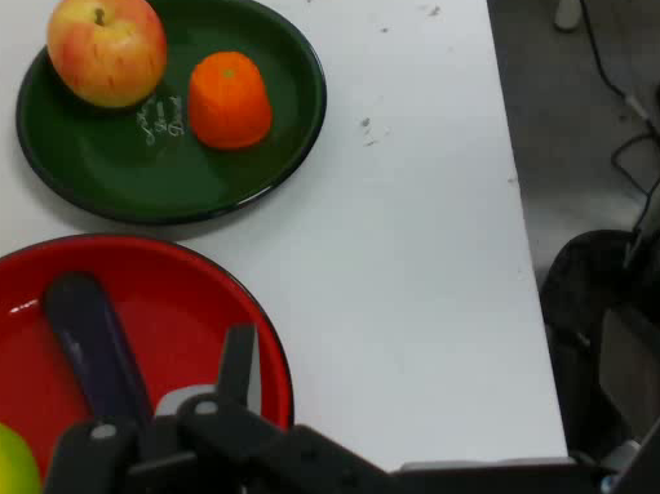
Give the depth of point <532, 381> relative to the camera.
0.486 m
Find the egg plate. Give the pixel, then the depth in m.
egg plate not visible
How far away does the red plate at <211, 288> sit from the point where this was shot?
0.484 m
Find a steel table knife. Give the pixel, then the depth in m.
not in the image
